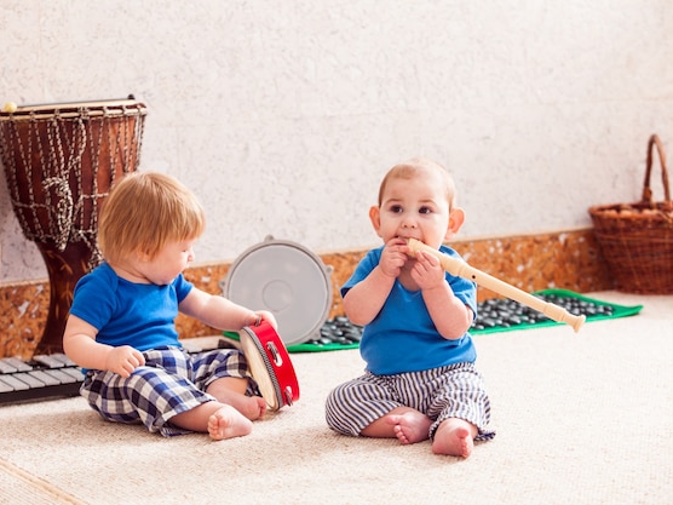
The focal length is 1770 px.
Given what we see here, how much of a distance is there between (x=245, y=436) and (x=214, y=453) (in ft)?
0.74

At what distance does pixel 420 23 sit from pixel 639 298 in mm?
1298

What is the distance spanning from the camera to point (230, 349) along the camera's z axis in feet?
14.9

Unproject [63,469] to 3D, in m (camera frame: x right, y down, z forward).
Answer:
(-0.54, 0.43, 3.49)

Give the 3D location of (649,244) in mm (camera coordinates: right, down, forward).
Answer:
(1149, -31, 6527)

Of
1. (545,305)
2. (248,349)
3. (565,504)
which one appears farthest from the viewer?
(248,349)

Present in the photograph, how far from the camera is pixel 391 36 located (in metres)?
6.28

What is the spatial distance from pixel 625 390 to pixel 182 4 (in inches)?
85.9

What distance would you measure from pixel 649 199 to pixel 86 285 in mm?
3339

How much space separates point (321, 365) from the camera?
508cm

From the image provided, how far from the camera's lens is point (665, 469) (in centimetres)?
326

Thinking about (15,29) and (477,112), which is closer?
(15,29)

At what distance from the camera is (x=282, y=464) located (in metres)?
3.46

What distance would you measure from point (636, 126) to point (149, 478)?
13.5 feet

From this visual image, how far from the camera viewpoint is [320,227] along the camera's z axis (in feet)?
20.3

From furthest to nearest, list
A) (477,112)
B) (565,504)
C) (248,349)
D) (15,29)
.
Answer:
1. (477,112)
2. (15,29)
3. (248,349)
4. (565,504)

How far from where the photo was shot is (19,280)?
5.57 metres

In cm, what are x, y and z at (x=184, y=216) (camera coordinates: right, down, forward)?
(-34, -8, 399)

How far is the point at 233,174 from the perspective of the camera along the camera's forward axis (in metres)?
5.96

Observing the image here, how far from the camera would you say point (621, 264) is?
6.72 m

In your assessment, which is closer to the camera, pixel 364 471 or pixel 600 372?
pixel 364 471

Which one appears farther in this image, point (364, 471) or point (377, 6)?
point (377, 6)

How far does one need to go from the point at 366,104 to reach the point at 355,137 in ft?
0.41
